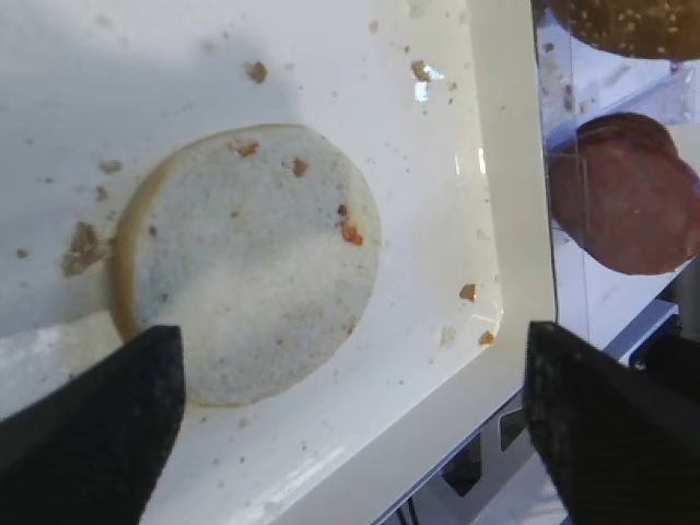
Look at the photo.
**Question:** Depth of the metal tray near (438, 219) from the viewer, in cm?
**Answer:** Maybe 23.0cm.

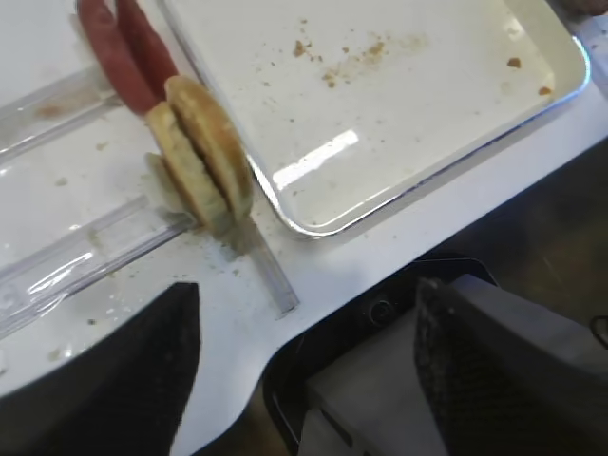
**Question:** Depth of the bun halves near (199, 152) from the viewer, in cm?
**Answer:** Maybe 24.8cm.

